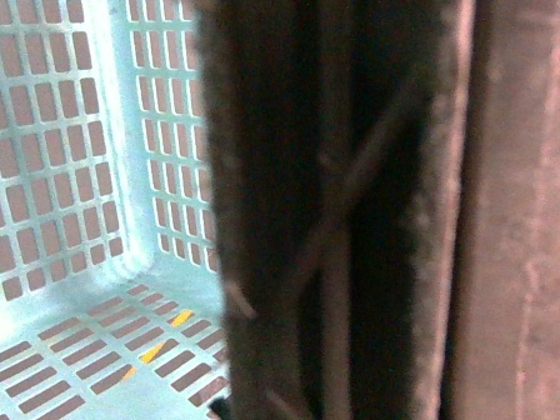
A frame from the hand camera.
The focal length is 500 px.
* **depth at the spot at pixel (139, 309):** 337 millimetres
* **the spot at pixel (103, 190) depth:** 343 millimetres
* **straight-line distance the spot at pixel (139, 309) to the spot at pixel (14, 126):** 133 millimetres
* **camera range to the spot at pixel (21, 123):** 294 millimetres
* **camera range to the spot at pixel (78, 323):** 328 millimetres
* **range to the spot at pixel (148, 151):** 342 millimetres
